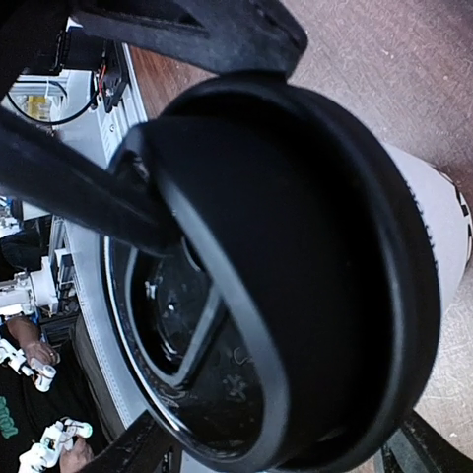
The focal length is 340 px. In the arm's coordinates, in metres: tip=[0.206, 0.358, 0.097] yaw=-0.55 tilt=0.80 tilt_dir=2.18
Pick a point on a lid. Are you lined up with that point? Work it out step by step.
Lid: at (327, 297)
Where the gripper would land if it went straight down: (399, 325)
Error right in the picture ≈ 0.038 m (as if seen from straight overhead; perspective puts the point's pixel left of the landing spot)
Error up in the picture ≈ 0.054 m
Picture right, in the arm's axes = (cos(yaw), sin(yaw)) = (cos(-0.55), sin(-0.55)) = (0.853, -0.523)
Picture up, in the arm's axes = (-sin(yaw), cos(yaw)) = (0.523, 0.853)
Move = error right * picture right + error up * picture up = 0.038 * (0.853, -0.523) + 0.054 * (0.523, 0.853) = (0.061, 0.026) m
Goal = tip + move = (0.206, 0.358) + (0.061, 0.026) = (0.267, 0.384) m
Distance to move = sqrt(0.061^2 + 0.026^2) = 0.066 m
Lined up (within 0.02 m)? 0.066 >= 0.02, so no
